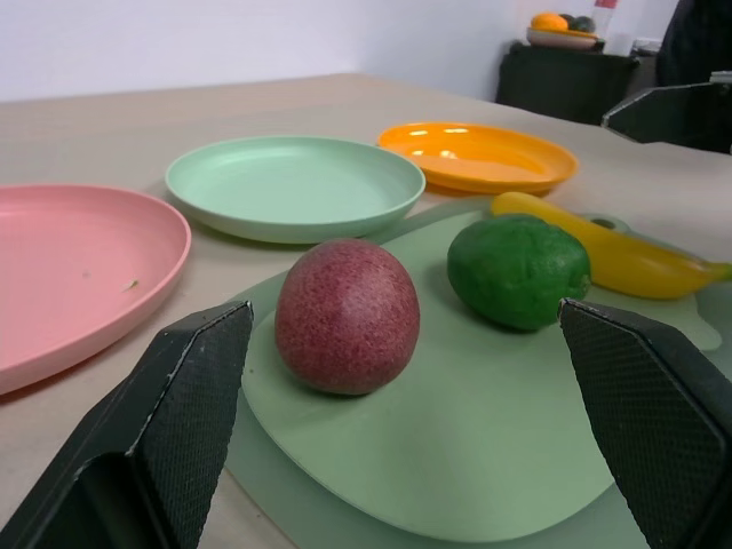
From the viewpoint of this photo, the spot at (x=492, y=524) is 13.8 centimeters away.
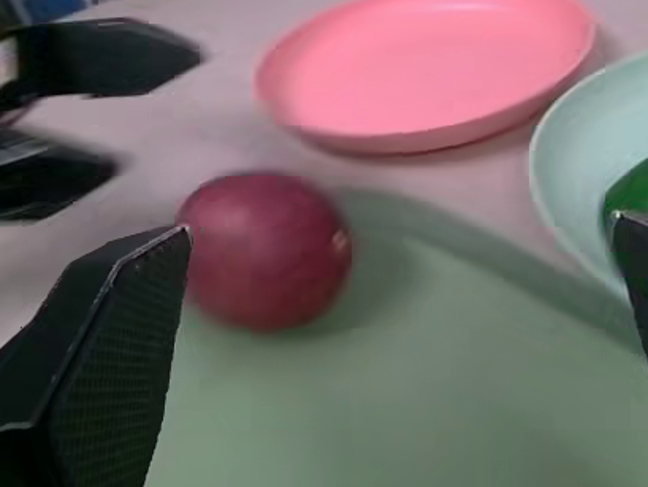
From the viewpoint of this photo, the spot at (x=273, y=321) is 21.7 centimeters away.
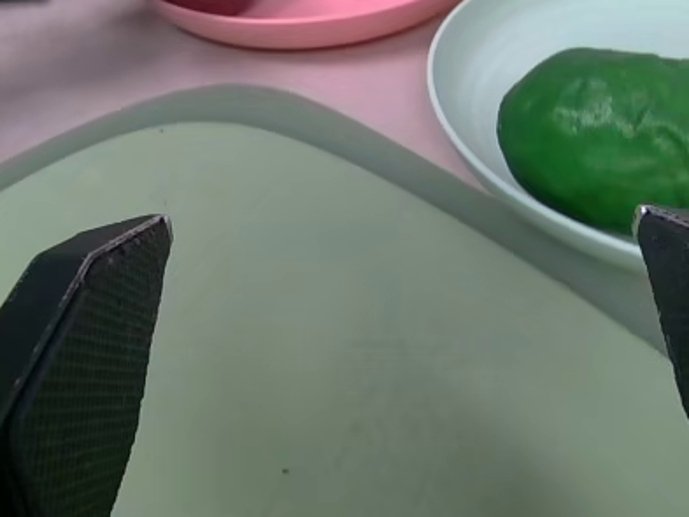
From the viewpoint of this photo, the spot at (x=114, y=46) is 32.8 centimeters away.
